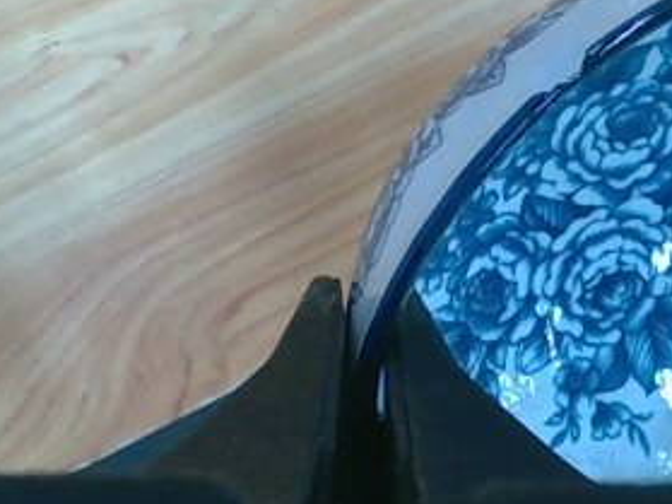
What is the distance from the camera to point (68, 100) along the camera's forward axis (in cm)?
23.7

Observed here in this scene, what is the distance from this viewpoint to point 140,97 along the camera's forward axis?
238 mm

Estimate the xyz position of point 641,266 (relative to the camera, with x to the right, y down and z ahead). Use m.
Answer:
(0.054, 0.002, 0.182)

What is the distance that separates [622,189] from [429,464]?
0.336 feet

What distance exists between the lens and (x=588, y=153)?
16.8cm

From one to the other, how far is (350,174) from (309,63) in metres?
0.027

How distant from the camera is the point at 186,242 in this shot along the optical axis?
0.244m

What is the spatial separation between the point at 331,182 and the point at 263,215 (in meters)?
0.018

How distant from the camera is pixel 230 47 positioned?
0.238 meters

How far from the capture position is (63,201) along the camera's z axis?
24.1 centimetres

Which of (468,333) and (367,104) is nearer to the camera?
(468,333)

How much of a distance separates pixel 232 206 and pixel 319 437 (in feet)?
0.512

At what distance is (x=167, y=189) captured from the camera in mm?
242

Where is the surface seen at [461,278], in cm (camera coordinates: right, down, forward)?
(2.0, 0.4, 16.8)

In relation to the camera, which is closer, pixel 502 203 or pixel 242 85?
pixel 502 203

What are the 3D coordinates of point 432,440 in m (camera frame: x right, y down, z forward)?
(0.008, 0.016, 0.090)

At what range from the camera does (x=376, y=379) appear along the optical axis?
110mm

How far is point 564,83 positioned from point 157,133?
0.144 meters

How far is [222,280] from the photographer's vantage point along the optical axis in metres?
0.246
